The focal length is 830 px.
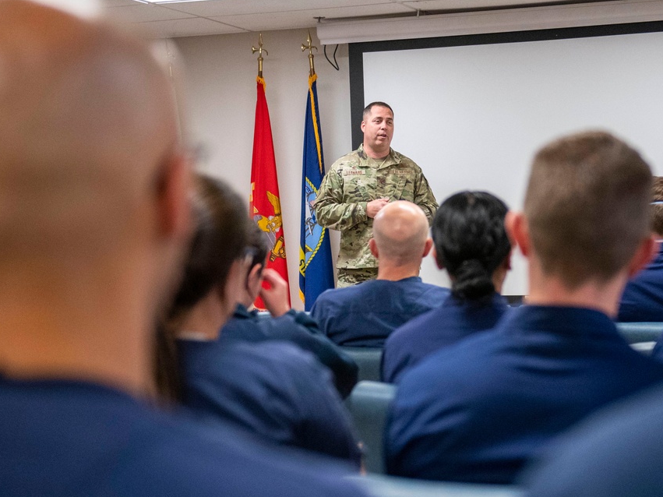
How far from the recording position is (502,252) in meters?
2.31

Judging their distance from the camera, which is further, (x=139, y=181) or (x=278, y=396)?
(x=278, y=396)

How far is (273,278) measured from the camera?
236 cm

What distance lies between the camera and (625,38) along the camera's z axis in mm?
5868

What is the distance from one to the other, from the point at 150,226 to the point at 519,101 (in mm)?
5931

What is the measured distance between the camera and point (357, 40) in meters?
6.23

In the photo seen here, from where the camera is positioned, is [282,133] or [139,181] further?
[282,133]

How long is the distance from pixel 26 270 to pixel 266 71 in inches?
260

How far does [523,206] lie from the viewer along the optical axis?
1495 millimetres

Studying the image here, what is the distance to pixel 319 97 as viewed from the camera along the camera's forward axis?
267 inches

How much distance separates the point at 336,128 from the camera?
22.2 ft

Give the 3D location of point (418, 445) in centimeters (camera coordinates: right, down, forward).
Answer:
(15, 33, 139)

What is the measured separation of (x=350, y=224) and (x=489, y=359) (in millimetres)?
4007

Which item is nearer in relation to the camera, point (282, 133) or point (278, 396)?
point (278, 396)

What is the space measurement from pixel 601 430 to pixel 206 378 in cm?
94

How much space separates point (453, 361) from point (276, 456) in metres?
0.91

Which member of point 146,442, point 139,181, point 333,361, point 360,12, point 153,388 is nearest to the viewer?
point 146,442

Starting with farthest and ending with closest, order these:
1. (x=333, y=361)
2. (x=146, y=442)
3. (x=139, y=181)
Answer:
1. (x=333, y=361)
2. (x=139, y=181)
3. (x=146, y=442)

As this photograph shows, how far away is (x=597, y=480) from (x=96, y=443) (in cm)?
30

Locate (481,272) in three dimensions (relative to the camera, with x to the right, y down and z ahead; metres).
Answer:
(0.40, 0.06, 2.21)

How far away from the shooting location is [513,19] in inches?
233

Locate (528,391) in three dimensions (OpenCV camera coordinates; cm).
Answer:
(30, 22, 127)

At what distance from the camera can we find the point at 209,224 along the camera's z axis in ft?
5.24
